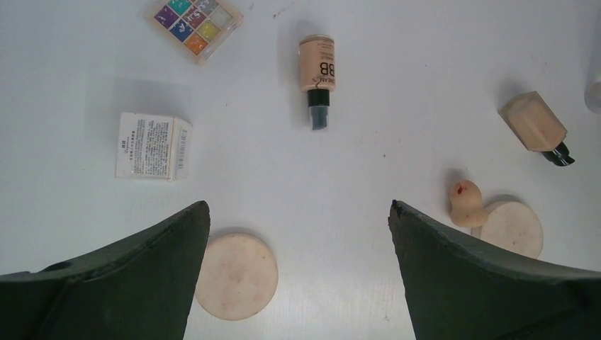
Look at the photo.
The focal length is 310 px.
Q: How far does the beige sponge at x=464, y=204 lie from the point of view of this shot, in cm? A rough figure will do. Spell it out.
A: Thirty-four centimetres
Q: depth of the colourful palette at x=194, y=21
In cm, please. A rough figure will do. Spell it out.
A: Thirty-one centimetres
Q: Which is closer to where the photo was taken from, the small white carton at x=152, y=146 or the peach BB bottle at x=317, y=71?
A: The small white carton
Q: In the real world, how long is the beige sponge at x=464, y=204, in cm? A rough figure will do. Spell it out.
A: Five centimetres
